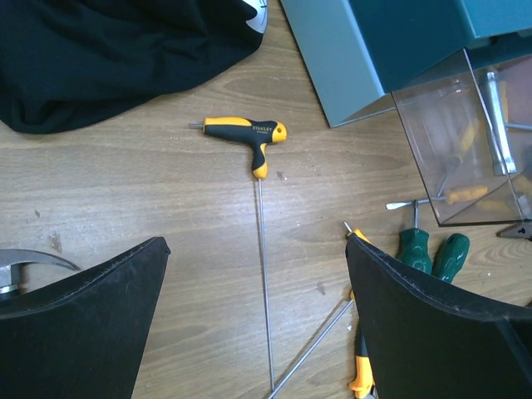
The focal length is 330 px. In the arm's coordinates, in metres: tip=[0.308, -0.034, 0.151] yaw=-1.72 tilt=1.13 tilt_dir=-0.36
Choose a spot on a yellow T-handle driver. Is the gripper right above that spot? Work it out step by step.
Yellow T-handle driver: pixel (247, 133)
Where the gripper would land: (193, 257)
Offset right in the image ≈ 0.039 m
Offset up in the image ≈ 0.110 m
Image right, in the arm's axes = (cos(yaw), sin(yaw)) = (cos(-1.72), sin(-1.72)) = (-0.149, -0.989)
Image up, in the arm's axes = (-sin(yaw), cos(yaw)) = (0.989, -0.149)
Move = offset right × image right + offset up × image up = 0.039 × (-0.149, -0.989) + 0.110 × (0.989, -0.149) = (0.103, -0.055) m
Goal = tip + move = (0.308, -0.034) + (0.103, -0.055) = (0.411, -0.089) m
Length of the move = √(0.103² + (-0.055)²) = 0.117 m
Lined up (within 0.02 m)? 0.117 ≥ 0.02, so no
